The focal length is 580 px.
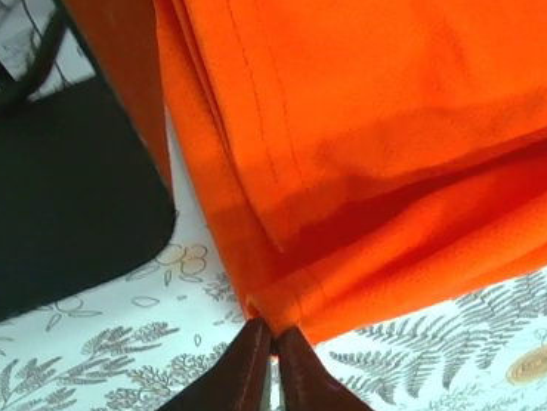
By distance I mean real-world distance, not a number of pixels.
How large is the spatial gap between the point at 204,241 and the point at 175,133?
46 millimetres

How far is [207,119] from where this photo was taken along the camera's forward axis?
141 mm

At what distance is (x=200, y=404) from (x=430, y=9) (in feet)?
0.348

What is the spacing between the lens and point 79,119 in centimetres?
9.6

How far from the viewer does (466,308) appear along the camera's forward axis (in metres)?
0.248

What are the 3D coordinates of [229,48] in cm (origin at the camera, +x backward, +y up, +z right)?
(-12.6, 3.3, -0.9)

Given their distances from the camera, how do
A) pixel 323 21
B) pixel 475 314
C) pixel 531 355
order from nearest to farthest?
pixel 323 21 → pixel 475 314 → pixel 531 355

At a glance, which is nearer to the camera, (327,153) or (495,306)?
(327,153)

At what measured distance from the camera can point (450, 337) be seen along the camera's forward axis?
263 millimetres

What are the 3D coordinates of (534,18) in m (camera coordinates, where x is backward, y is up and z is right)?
(-0.152, 0.048, 0.067)

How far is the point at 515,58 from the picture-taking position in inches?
6.22

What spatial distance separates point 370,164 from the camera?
0.548ft

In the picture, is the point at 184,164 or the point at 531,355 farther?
the point at 531,355

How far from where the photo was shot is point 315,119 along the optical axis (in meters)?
0.152

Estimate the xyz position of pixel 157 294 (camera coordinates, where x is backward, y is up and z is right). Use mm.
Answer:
(-191, -30, -38)

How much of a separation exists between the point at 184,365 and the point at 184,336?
20mm

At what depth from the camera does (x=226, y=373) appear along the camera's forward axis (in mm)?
102

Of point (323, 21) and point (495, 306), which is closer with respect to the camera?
point (323, 21)

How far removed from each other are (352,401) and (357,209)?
0.090m

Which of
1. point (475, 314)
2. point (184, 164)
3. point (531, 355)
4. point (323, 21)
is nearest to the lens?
point (323, 21)

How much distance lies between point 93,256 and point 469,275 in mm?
131

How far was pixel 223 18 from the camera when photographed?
0.121 meters

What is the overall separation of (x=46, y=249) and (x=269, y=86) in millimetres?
75
